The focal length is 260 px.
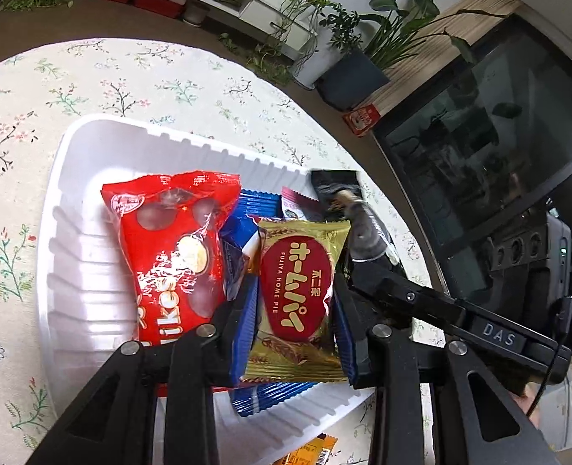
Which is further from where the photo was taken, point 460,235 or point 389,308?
point 460,235

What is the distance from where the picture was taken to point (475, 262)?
6.857ft

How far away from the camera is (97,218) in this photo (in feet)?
0.47

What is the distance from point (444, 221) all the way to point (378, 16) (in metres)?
2.21

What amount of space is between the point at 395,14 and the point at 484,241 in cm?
243.7

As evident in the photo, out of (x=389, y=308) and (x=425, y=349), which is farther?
(x=389, y=308)

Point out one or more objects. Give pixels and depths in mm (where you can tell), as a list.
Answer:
- red bag (172, 241)
- gold pack (296, 287): 114 mm
- white tray (71, 250): 123 mm

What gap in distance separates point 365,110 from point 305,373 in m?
2.70

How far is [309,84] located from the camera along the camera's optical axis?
224.3 centimetres

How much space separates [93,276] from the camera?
0.13 m

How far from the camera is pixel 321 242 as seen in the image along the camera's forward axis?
119 millimetres

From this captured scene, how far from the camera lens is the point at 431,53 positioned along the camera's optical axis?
76.86 inches

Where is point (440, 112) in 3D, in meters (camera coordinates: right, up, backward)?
(1.771, 1.361, -2.357)

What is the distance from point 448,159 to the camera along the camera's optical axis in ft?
7.76

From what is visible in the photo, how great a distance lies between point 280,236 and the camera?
123 millimetres

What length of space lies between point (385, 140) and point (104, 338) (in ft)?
10.69

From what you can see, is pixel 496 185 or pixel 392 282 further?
pixel 496 185

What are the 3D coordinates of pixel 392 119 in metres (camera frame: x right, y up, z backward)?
(1.288, 1.356, -2.718)
